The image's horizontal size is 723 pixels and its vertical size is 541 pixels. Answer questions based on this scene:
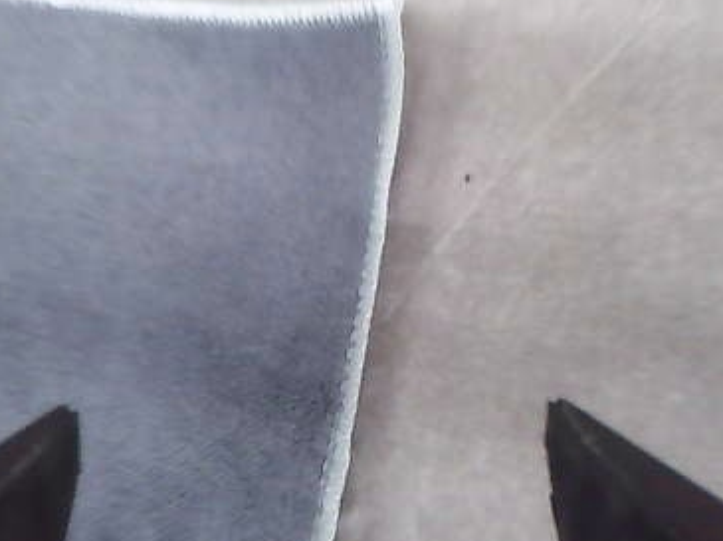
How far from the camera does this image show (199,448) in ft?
0.82

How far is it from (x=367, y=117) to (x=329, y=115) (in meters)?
0.01

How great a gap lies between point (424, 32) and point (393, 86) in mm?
21

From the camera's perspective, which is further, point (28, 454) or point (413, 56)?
point (413, 56)

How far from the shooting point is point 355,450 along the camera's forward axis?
0.24 meters

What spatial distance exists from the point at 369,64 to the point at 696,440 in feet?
0.46

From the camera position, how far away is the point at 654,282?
0.813 feet

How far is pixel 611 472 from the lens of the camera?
0.11 metres

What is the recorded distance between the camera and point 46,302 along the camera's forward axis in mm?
266

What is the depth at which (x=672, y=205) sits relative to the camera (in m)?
0.25

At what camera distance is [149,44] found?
28.9cm

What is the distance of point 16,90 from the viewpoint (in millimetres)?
290

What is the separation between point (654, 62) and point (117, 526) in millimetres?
202

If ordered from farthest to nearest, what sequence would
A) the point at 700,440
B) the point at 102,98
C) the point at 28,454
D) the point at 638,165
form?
the point at 102,98 > the point at 638,165 > the point at 700,440 > the point at 28,454

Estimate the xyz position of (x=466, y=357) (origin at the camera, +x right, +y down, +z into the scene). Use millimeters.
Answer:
(28, 24, 248)

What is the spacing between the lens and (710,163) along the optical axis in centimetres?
25.6

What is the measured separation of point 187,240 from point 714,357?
149 mm

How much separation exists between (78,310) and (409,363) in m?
0.10

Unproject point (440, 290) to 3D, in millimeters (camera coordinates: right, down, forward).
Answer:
(22, 5, 254)

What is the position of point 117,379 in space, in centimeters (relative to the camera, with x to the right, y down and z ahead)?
(-7.0, 3.1, 25.7)

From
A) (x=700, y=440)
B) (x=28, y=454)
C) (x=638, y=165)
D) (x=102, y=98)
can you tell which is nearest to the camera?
(x=28, y=454)

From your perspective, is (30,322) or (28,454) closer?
(28,454)

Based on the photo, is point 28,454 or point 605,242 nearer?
point 28,454
